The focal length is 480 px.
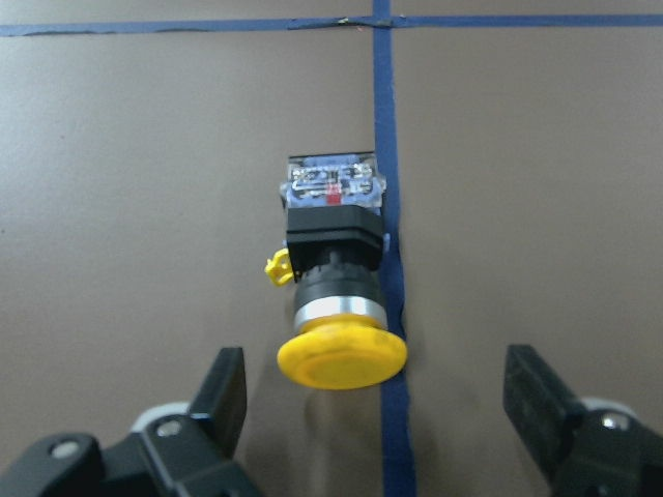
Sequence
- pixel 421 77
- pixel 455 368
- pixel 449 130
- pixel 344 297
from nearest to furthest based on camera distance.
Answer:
1. pixel 344 297
2. pixel 455 368
3. pixel 449 130
4. pixel 421 77

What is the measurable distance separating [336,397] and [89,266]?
0.358 feet

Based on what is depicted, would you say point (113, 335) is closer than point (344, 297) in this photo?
No

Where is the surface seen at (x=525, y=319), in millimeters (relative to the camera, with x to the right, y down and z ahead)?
(68, 24, 170)

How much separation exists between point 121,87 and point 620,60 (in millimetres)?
255

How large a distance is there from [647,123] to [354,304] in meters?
0.175

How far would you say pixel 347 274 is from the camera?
0.146 m

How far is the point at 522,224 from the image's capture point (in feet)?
0.628

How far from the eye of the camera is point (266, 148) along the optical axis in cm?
21.9

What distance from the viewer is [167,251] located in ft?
0.624

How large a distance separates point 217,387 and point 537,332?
0.111 meters

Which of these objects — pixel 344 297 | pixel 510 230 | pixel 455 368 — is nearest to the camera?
pixel 344 297

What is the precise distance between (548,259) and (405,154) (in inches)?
2.93

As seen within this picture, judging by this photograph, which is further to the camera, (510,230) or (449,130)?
(449,130)

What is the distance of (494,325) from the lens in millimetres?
169

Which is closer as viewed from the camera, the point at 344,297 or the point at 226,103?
the point at 344,297

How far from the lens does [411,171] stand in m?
0.208

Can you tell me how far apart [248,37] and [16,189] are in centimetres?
14.0

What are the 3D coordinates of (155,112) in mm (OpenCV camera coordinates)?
(-87, -67, 234)

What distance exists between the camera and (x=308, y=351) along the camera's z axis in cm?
13.2

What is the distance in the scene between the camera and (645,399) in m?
0.153

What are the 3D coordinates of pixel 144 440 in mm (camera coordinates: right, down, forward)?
(-37, 37, 93)

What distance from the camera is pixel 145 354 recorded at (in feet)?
0.549
